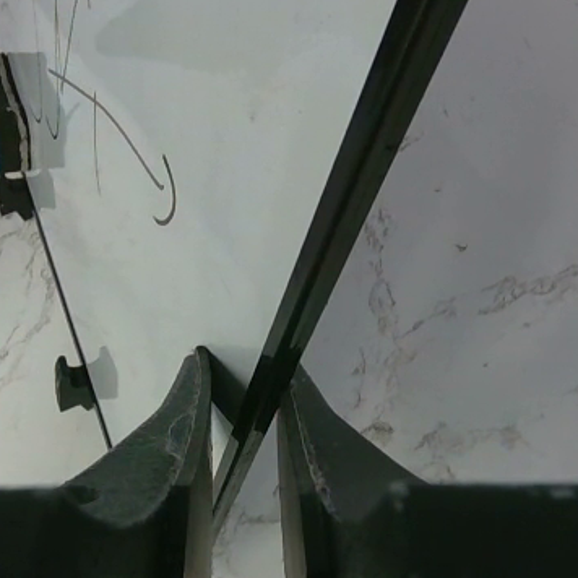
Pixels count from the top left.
[INFO] the whiteboard at (194, 36) side relative to gripper (left/right): Left
[INFO] the whiteboard at (194, 36) z-depth: 137 mm
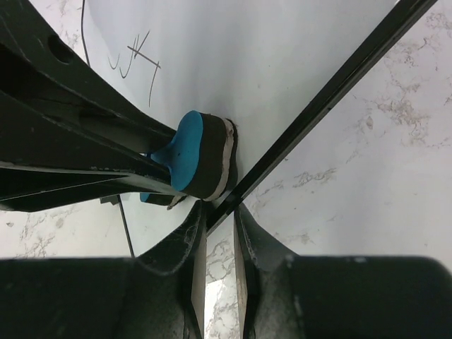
[INFO] the whiteboard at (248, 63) side relative to gripper (left/right): Right
[INFO] the whiteboard z-depth: 117 mm
